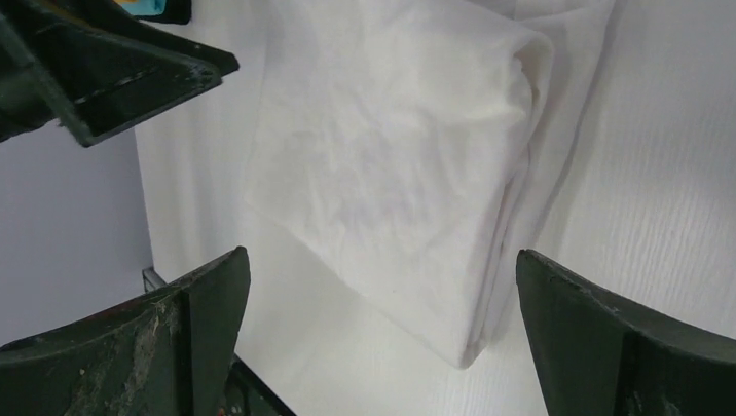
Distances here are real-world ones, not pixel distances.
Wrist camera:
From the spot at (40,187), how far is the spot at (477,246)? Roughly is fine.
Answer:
approx 77 centimetres
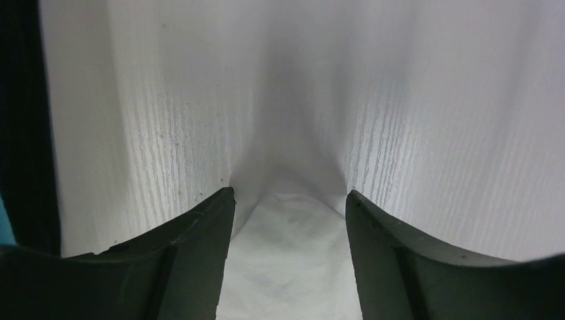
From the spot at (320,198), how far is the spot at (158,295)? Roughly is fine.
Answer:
approx 10 centimetres
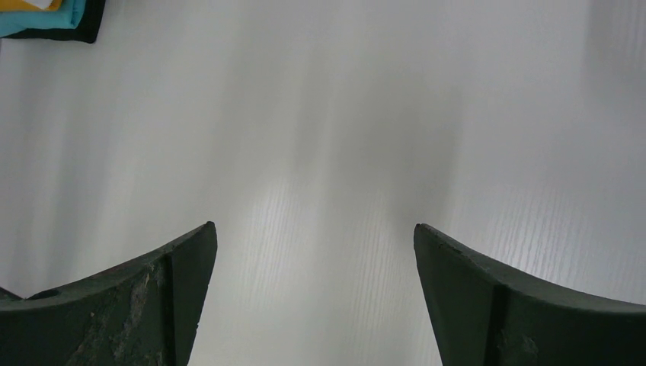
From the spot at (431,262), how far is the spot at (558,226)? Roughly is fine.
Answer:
approx 20 centimetres
